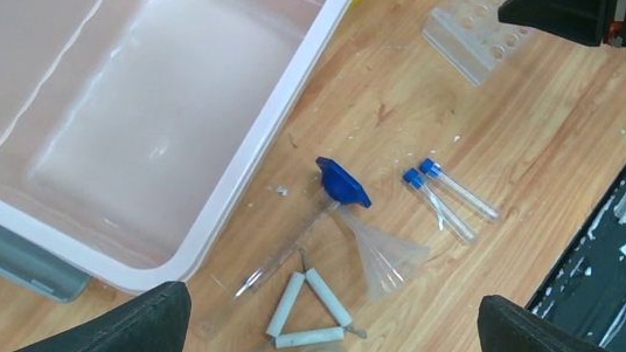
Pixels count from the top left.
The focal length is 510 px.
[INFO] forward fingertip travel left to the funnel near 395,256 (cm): 18
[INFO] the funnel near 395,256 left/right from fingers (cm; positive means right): 5
